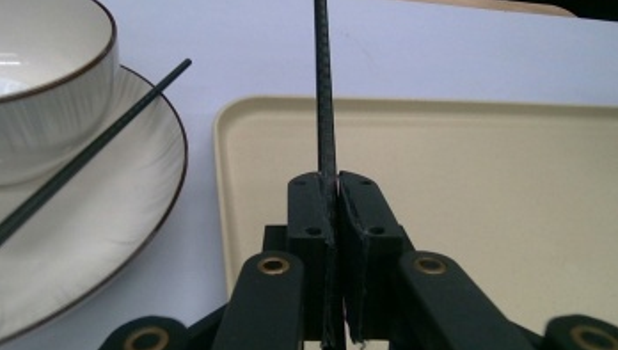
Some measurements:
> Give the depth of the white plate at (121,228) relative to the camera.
The camera sees the white plate at (121,228) at a depth of 17.2 cm.
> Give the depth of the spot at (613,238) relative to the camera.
The camera sees the spot at (613,238) at a depth of 24.5 cm.
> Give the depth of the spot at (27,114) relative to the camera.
The camera sees the spot at (27,114) at a depth of 13.1 cm.
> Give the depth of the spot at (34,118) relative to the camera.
The camera sees the spot at (34,118) at a depth of 13.5 cm.
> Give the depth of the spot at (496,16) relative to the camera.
The camera sees the spot at (496,16) at a depth of 49.5 cm.
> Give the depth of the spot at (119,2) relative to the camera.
The camera sees the spot at (119,2) at a depth of 33.3 cm.
